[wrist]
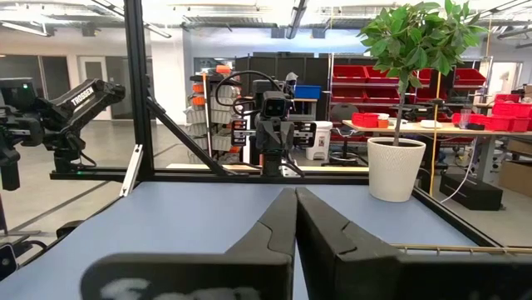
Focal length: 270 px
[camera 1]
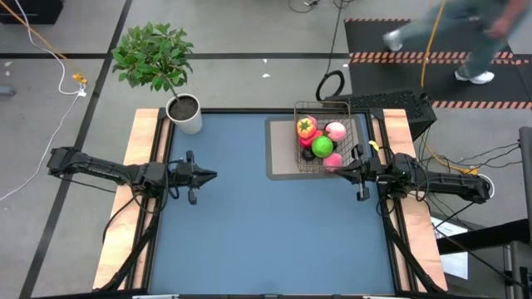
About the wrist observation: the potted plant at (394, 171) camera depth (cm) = 59.7
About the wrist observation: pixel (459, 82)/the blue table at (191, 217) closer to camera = blue table at (191, 217)
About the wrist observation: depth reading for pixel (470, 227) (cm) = 48.2
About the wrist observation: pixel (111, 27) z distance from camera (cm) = 472.7
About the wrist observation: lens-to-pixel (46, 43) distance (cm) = 470.4
